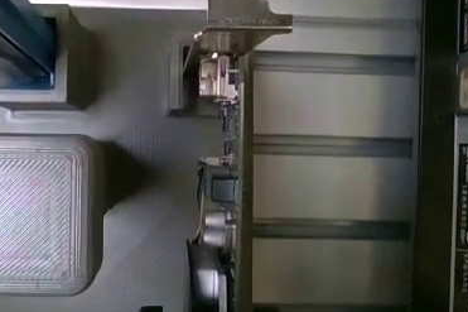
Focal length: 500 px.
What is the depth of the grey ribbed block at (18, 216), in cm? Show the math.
Real size: about 2.7 cm
Opposite edges: (17, 293), (21, 136)
Size in the image = sqrt((21 - 17)^2 + (293 - 136)^2) = 157 px
Depth = focal length * real size / size in the image = 500 * 2.7 / 157 = 8.6 cm
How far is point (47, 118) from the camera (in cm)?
22.4
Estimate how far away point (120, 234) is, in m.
0.223
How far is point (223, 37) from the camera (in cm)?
11.9
